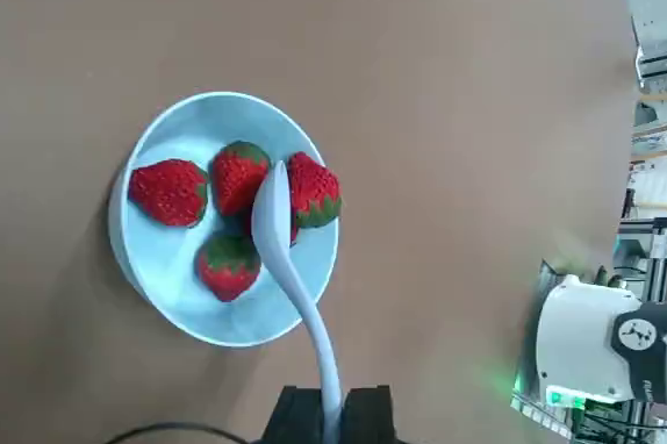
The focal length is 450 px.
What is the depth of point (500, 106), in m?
0.491
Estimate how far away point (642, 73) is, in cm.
91.8
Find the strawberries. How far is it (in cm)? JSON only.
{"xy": [171, 192], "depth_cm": 20.6}
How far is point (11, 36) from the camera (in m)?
0.184
